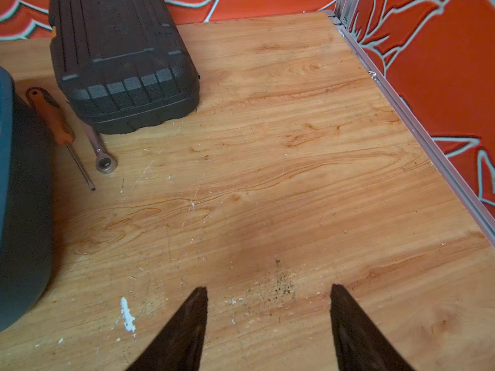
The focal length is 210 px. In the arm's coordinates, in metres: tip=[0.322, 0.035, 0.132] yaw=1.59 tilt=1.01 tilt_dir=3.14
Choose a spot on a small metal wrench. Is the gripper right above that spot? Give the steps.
Small metal wrench: at (104, 163)
Where the gripper would land: (266, 307)
Error right in the picture: about -0.190 m
Error up in the picture: about 0.134 m
Picture right, in the arm's axes = (cos(yaw), sin(yaw)) = (cos(1.59), sin(1.59)) = (-0.019, 1.000)
Picture up, in the arm's axes = (-sin(yaw), cos(yaw)) = (-1.000, -0.019)
Move = error right * picture right + error up * picture up = -0.190 * (-0.019, 1.000) + 0.134 * (-1.000, -0.019) = (-0.130, -0.193) m
New position = tip + move = (0.322, 0.035) + (-0.130, -0.193) = (0.192, -0.158) m
Length of the move = sqrt((-0.130)^2 + (-0.193)^2) = 0.233 m
Lined up (within 0.02 m)? 0.233 >= 0.02, so no
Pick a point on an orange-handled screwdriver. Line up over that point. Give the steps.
Orange-handled screwdriver: at (45, 106)
Where the gripper would land: (266, 307)
Error right in the picture: about -0.270 m
Error up in the picture: about 0.192 m
Picture right, in the arm's axes = (cos(yaw), sin(yaw)) = (cos(1.59), sin(1.59)) = (-0.019, 1.000)
Picture up, in the arm's axes = (-sin(yaw), cos(yaw)) = (-1.000, -0.019)
Move = error right * picture right + error up * picture up = -0.270 * (-0.019, 1.000) + 0.192 * (-1.000, -0.019) = (-0.187, -0.274) m
New position = tip + move = (0.322, 0.035) + (-0.187, -0.274) = (0.135, -0.239) m
Length of the move = sqrt((-0.187)^2 + (-0.274)^2) = 0.332 m
Lined up already (within 0.02 m)? 0.332 >= 0.02, so no
